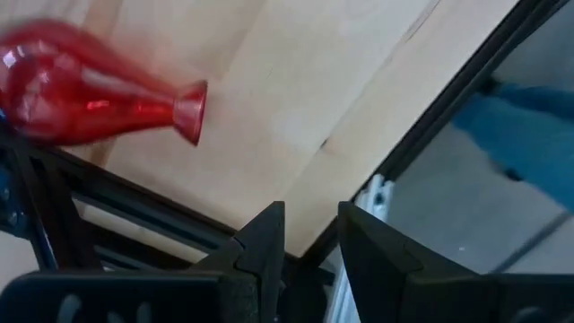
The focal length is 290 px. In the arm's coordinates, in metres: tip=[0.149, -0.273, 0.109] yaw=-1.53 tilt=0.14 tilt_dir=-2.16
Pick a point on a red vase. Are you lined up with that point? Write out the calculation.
Red vase: pixel (81, 98)
Spot straight below the gripper: (284, 122)
Error right in the picture ≈ -0.119 m
Error up in the picture ≈ 0.030 m
Picture right, in the arm's axes = (cos(yaw), sin(yaw)) = (cos(-1.53), sin(-1.53)) = (0.041, -0.999)
Picture up, in the arm's axes = (-sin(yaw), cos(yaw)) = (0.999, 0.041)
Move = error right · picture right + error up · picture up = -0.119 · (0.041, -0.999) + 0.030 · (0.999, 0.041) = (0.025, 0.120) m
Target = tip + move = (0.149, -0.273) + (0.025, 0.120) = (0.174, -0.153) m
Length of the move = √(0.025² + 0.120²) = 0.123 m
Lined up (within 0.02 m)? 0.123 ≥ 0.02, so no
